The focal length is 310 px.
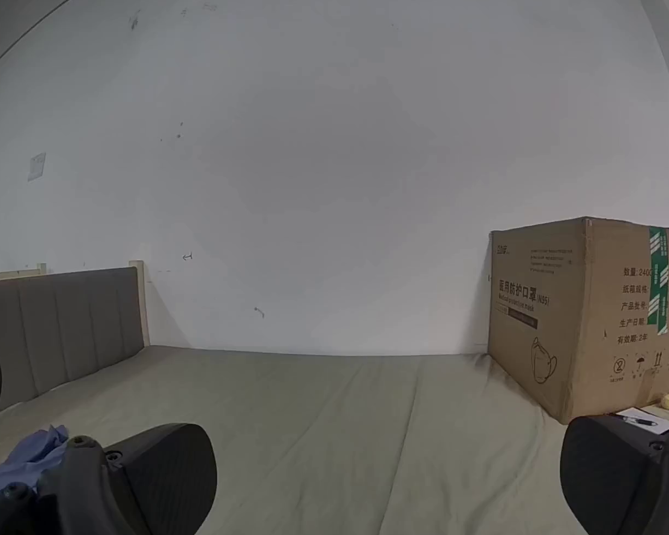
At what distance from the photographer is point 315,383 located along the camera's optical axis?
0.911 metres

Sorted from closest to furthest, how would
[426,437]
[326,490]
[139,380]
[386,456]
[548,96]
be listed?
[326,490], [386,456], [426,437], [139,380], [548,96]

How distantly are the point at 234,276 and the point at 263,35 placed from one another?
1.114m

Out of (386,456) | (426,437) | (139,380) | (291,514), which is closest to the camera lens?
(291,514)

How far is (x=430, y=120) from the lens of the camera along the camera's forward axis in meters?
1.119

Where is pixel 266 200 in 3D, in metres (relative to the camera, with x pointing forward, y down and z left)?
(1.213, -0.264, 0.275)

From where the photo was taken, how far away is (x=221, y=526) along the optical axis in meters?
0.340

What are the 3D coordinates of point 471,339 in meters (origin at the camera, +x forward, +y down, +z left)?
(1.139, 0.291, -0.543)

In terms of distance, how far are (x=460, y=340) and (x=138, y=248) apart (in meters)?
1.479

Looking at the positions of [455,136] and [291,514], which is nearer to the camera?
[291,514]

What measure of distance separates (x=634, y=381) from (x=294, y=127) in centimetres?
143.7

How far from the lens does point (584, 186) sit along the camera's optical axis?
104.0cm

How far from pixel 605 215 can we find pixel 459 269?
0.791m

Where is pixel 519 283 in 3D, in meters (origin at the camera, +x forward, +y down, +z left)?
(0.859, 0.048, -0.579)

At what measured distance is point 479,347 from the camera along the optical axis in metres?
1.135

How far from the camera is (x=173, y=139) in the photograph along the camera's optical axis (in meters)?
1.249

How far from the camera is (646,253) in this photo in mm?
478

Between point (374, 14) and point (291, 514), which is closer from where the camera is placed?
point (291, 514)

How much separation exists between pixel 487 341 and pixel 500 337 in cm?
14.5

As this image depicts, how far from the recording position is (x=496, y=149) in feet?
3.578

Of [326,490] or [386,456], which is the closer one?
[326,490]

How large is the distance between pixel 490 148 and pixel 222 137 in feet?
3.676

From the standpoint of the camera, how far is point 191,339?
1273 millimetres
